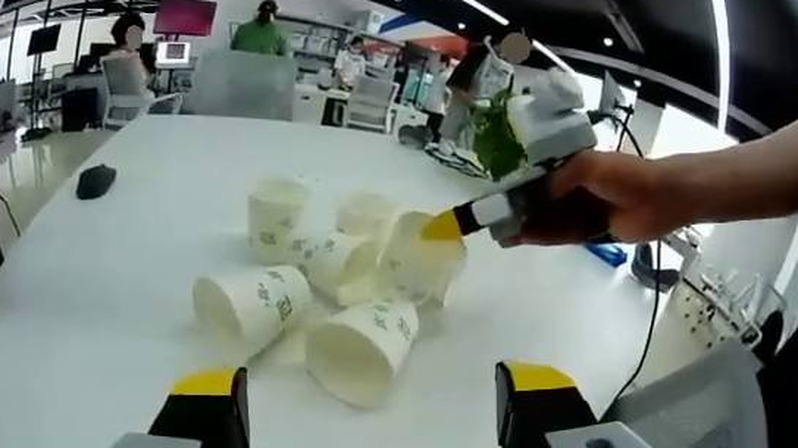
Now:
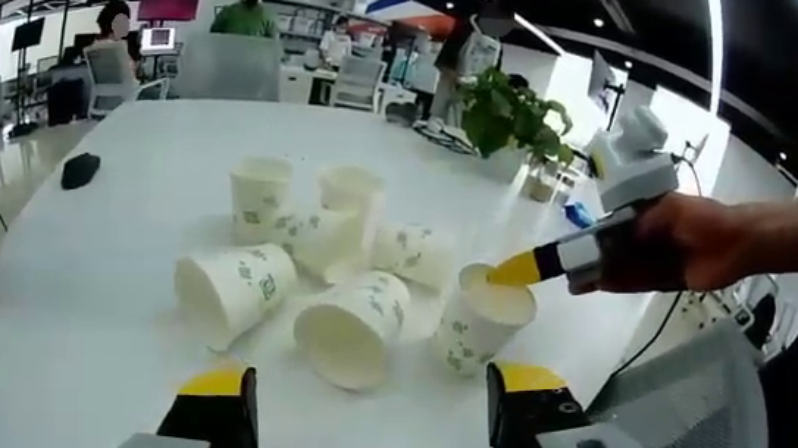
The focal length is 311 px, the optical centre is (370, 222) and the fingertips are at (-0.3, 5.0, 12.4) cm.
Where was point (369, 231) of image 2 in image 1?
[382, 254]
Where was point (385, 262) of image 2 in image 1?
[397, 284]
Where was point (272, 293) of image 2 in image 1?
[288, 314]
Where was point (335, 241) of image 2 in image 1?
[349, 264]
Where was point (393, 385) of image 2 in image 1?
[400, 404]
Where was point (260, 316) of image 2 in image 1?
[276, 335]
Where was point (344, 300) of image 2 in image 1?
[359, 322]
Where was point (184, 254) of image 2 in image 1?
[203, 273]
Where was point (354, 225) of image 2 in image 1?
[368, 249]
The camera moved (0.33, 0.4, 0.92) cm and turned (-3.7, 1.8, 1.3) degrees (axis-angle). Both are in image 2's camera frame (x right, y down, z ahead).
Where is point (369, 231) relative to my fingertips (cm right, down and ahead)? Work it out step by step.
Same point in image 1: (382, 254)
Lens distortion: small
Without the rotation = (382, 254) rotated by (3.7, -1.8, -1.3) degrees = (373, 234)
Parallax in x = 373 − 369 = 4 px, too small to triangulate
Depth by eye ≈ 35.5 cm
Right of the camera = (x − centre x) × depth ÷ focal length = (369 − 370) × 35.5 ÷ 311 = -0.1 cm
Down from the camera = (y − centre y) × depth ÷ focal length = (231 − 222) × 35.5 ÷ 311 = 1.0 cm
From the fingertips = (right, down, depth) − fingertips = (-0.1, 1.0, 35.5) − (-0.3, 5.0, 12.4) = (0.2, -4.0, 23.1) cm
Is that point where the fingertips would close? no
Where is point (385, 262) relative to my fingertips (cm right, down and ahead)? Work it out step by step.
Same point in image 1: (397, 284)
Lens distortion: small
Without the rotation = (397, 284) rotated by (3.7, -1.8, -1.3) degrees = (388, 263)
Parallax in x = 388 − 385 = 3 px, too small to triangulate
Depth by eye ≈ 32.7 cm
Right of the camera = (x − centre x) × depth ÷ focal length = (385 − 370) × 32.7 ÷ 311 = 1.6 cm
Down from the camera = (y − centre y) × depth ÷ focal length = (262 − 222) × 32.7 ÷ 311 = 4.2 cm
From the fingertips = (right, down, depth) − fingertips = (1.6, 4.2, 32.7) − (-0.3, 5.0, 12.4) = (1.9, -0.8, 20.3) cm
Is that point where the fingertips would close? no
